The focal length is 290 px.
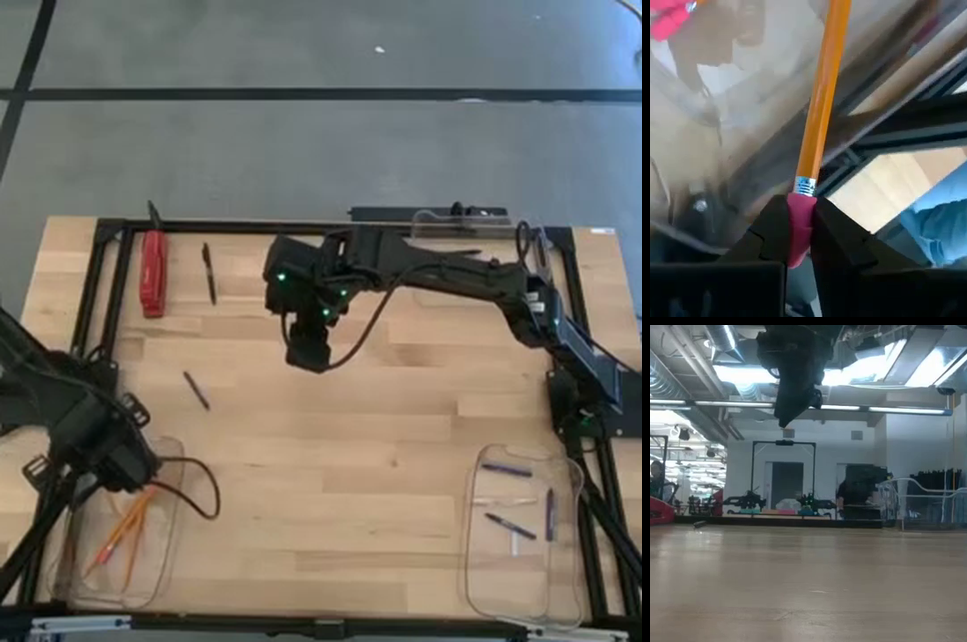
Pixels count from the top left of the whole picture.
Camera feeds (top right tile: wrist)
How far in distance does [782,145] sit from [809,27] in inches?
3.63

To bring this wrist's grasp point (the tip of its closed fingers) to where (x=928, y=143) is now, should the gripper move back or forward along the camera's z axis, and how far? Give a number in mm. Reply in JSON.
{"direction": "forward", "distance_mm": 51}

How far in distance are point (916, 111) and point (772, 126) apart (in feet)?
0.36

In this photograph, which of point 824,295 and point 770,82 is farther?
point 770,82

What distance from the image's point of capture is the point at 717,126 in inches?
8.29

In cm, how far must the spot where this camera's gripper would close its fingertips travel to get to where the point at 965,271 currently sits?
7.6

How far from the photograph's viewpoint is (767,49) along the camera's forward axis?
19.4 centimetres

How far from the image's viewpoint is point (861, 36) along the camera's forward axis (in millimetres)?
216

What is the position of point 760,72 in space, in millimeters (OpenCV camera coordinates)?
(-35, -61, 201)

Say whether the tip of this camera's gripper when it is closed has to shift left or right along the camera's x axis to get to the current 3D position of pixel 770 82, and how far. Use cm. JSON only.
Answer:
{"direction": "left", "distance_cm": 2.6}

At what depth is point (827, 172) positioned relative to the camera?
0.801ft

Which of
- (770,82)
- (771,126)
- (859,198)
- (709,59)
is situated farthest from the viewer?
(859,198)

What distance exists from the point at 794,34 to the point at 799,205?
14.4 centimetres

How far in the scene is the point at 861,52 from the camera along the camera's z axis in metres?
0.22

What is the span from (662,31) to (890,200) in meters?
0.28

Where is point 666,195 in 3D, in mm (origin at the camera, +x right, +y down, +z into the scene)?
(-119, 31, 226)

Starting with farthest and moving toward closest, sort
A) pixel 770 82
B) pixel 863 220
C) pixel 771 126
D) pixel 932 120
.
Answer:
1. pixel 863 220
2. pixel 771 126
3. pixel 770 82
4. pixel 932 120

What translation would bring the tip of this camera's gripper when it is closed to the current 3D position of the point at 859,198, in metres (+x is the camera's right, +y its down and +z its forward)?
(0.056, 0.023, 0.205)

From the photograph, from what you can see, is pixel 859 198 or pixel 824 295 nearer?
pixel 824 295

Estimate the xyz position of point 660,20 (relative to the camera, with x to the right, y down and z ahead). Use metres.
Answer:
(-0.088, -0.082, 0.159)

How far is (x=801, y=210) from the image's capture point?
9.3cm

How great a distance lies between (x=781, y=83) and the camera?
21.2 cm

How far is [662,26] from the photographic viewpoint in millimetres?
162

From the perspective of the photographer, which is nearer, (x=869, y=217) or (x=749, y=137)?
(x=749, y=137)

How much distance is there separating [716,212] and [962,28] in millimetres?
248

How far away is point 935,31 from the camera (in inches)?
9.15
